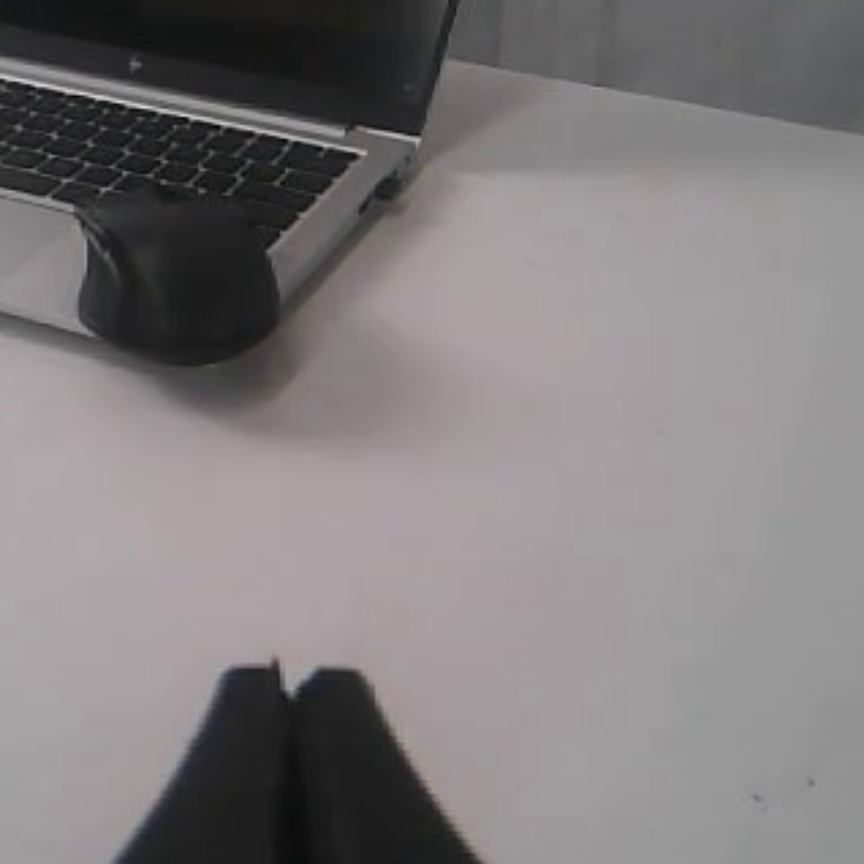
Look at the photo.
The width of the black mouse at <177, 275> is 2.6 in.
Measured from the camera, the closer of the open laptop at <91, 115> and the black mouse at <177, 275> is the black mouse.
The distance of the open laptop at <91, 115> from the black mouse at <177, 275> is about 8.2 in.
